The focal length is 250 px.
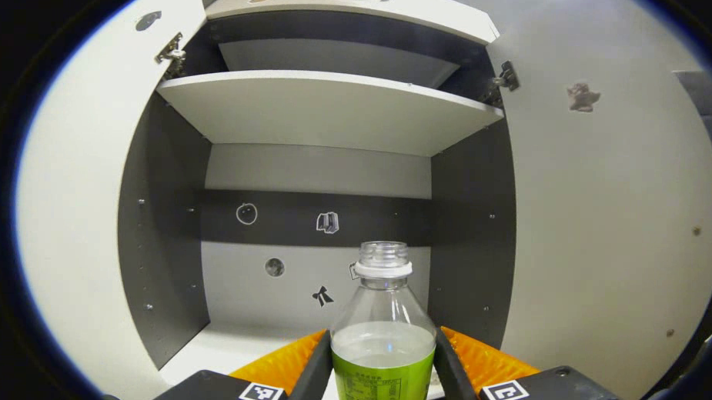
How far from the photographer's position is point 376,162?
53.3cm

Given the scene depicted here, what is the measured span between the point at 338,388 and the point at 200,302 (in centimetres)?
42.8

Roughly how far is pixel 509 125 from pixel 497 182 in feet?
0.324

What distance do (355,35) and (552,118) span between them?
13.37 inches

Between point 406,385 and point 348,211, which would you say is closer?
point 406,385

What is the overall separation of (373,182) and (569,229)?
395 millimetres

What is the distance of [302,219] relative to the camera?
1.590ft

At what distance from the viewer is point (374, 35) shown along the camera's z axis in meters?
0.333

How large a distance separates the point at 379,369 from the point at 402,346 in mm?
19

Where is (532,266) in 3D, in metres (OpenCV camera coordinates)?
(0.205, 0.086, 0.224)

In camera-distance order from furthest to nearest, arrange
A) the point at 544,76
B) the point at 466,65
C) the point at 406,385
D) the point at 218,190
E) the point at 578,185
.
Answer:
1. the point at 218,190
2. the point at 466,65
3. the point at 544,76
4. the point at 578,185
5. the point at 406,385

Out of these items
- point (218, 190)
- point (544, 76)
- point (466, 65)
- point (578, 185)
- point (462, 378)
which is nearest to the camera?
point (462, 378)

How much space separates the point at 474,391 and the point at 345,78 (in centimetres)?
34.3

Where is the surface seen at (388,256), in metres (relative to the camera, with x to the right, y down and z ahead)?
(0.016, 0.033, 0.123)

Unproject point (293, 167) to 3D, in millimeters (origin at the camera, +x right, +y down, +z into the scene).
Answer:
(-130, -78, 498)

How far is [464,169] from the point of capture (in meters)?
0.415

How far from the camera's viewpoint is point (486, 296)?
1.024 feet

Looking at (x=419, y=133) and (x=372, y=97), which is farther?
(x=419, y=133)

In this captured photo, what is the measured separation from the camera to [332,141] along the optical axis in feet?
1.599

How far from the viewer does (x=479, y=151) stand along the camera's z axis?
0.373 m

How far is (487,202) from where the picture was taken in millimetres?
342

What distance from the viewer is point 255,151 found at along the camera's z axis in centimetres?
48.7

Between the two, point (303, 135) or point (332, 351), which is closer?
point (332, 351)
